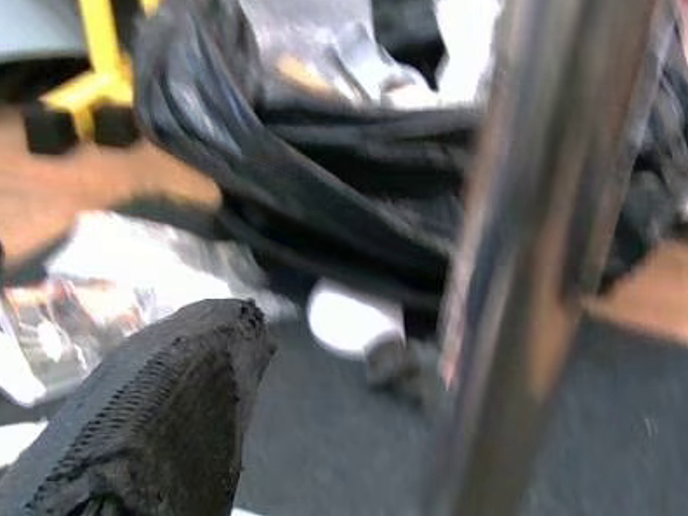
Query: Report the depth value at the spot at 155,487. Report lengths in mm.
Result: 70 mm
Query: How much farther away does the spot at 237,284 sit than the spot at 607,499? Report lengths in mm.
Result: 202 mm
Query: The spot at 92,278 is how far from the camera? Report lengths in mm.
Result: 683 mm
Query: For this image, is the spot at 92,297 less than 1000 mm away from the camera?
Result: yes
